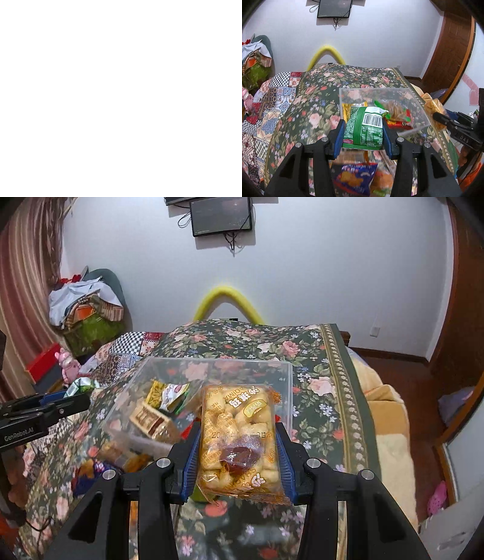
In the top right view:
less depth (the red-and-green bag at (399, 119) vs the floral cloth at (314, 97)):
the red-and-green bag
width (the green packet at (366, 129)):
4.3 cm
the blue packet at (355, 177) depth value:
12.2 cm
